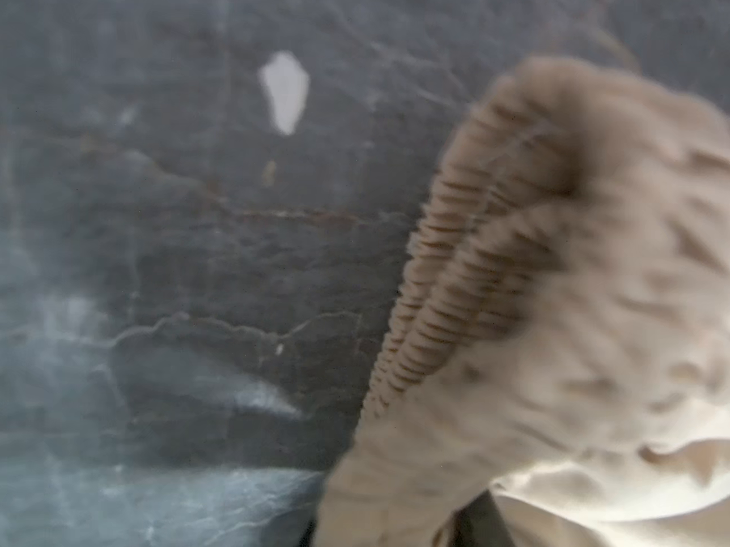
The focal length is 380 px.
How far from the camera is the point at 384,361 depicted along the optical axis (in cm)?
8.3

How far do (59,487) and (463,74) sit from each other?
0.101 metres

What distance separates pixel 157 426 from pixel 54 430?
0.049 feet

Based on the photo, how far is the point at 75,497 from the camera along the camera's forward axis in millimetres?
80

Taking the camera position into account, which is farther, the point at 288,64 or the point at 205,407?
the point at 205,407

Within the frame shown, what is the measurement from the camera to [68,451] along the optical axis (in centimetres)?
7.5

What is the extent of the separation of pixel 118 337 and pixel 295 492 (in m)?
0.055

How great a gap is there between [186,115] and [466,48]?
1.74 inches

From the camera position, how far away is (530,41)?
0.205 ft

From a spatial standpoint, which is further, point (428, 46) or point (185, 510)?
point (185, 510)

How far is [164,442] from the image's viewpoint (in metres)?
0.080

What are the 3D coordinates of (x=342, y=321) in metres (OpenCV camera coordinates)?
(-0.004, 0.009, 0.079)

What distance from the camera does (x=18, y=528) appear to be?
7.9 cm

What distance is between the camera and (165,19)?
0.050 meters

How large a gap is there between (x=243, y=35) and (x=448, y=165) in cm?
3.7

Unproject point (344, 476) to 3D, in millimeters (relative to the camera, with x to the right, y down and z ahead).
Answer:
(-3, 34, 72)

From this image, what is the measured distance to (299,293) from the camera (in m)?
0.073

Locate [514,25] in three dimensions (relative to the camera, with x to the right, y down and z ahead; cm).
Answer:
(2.6, -4.0, 6.1)

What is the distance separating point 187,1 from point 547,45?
0.057 m

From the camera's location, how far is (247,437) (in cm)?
8.5
